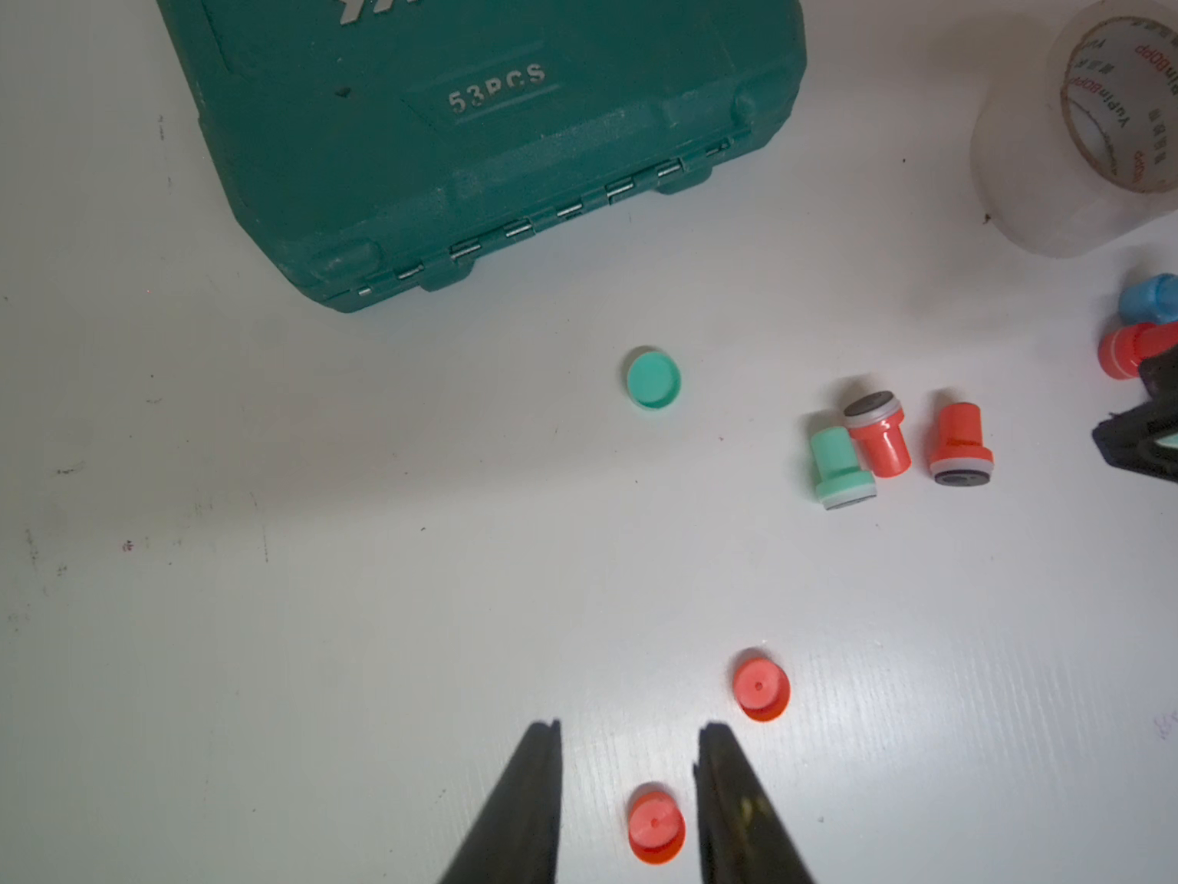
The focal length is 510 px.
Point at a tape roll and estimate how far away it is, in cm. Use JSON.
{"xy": [1126, 113], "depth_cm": 27.2}
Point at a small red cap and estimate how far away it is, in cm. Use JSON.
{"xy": [656, 819], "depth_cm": 23.8}
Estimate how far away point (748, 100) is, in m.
0.22
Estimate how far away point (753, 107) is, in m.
0.22
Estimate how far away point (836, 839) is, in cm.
24.7
